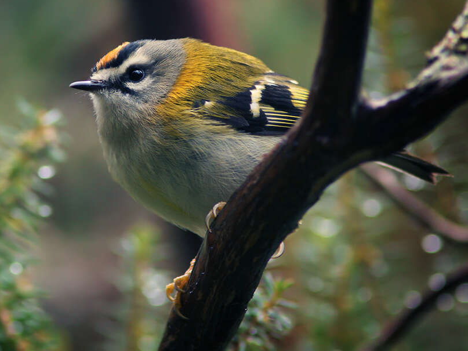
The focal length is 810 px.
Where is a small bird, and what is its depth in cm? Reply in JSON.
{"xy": [194, 122], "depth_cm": 17.1}
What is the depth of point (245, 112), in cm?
17.7
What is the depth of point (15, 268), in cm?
17.2
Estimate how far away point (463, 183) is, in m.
0.197
